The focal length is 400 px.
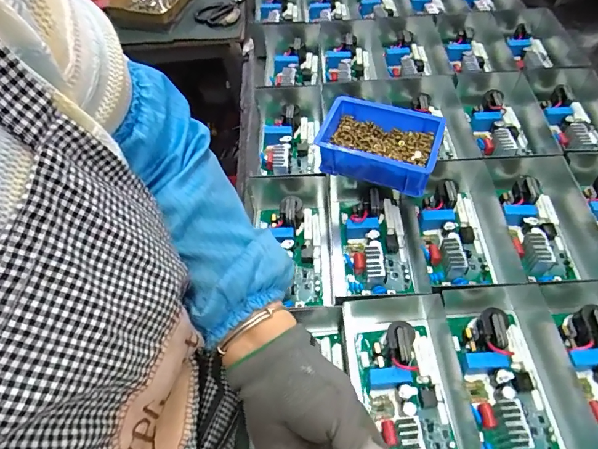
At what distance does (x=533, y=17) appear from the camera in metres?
0.750

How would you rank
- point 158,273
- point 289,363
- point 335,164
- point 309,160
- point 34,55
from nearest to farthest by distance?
1. point 34,55
2. point 158,273
3. point 289,363
4. point 335,164
5. point 309,160

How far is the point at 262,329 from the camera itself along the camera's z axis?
0.306 metres

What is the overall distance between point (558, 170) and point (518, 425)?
362mm

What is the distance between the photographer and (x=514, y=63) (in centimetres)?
70.5

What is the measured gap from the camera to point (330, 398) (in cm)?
28.5

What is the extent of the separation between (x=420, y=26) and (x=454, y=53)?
97 millimetres

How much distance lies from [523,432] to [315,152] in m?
0.440

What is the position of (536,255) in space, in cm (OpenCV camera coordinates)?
(28.8, 3.7, 46.4)

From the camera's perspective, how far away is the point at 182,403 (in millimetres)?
276

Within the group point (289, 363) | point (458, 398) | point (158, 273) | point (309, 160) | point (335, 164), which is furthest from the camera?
point (309, 160)

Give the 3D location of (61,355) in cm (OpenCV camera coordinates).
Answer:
(-9.9, 5.5, 17.4)

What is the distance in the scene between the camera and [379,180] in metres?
0.499

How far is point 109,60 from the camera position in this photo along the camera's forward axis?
0.250 m

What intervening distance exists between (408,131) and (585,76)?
374 millimetres

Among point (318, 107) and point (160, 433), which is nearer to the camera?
point (160, 433)

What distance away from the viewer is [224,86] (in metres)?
1.006

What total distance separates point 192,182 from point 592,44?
3.053 ft

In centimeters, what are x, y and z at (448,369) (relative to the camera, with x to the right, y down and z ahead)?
(16.5, 15.9, 42.6)

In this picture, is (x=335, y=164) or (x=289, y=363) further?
(x=335, y=164)

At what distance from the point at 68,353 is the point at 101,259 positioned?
0.143 feet

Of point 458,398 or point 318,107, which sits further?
point 318,107

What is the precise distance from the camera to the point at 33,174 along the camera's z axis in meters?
0.176
